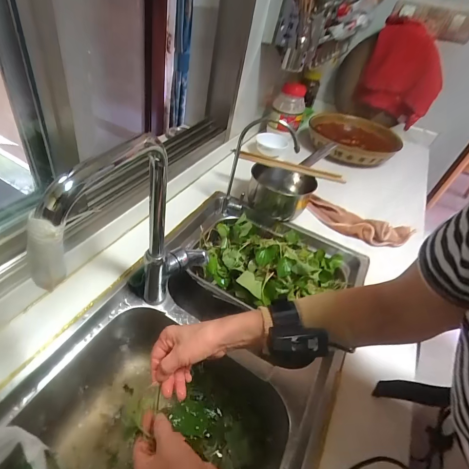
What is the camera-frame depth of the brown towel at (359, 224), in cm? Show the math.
Edges: (306, 206), (408, 240)
True span across the line of sight: about 27.0 cm
Apparent span = sqrt((408 - 306)^2 + (240 - 206)^2) = 108 px
Focal length: about 290 px
Distance from the camera = focal length * true span / apparent span = 290 * 27.0 / 108 = 72.5 cm
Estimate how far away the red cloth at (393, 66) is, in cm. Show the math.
Edges: (423, 23), (371, 107)
True span across the line of sight: about 35.1 cm
Apparent span = sqrt((423 - 371)^2 + (107 - 23)^2) = 99 px
Distance from the camera = focal length * true span / apparent span = 290 * 35.1 / 99 = 102.8 cm
